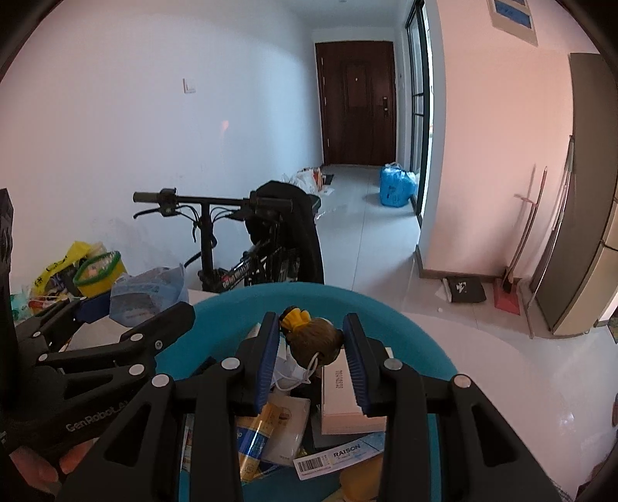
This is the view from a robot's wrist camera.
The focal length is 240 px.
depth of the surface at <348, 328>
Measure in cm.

10.5 cm

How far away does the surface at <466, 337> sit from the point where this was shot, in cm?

29.1 cm

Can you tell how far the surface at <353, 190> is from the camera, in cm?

277.3 cm

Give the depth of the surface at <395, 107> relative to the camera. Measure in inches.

113.8 in

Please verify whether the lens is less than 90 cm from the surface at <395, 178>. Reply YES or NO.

NO

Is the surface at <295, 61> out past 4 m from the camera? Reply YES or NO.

NO

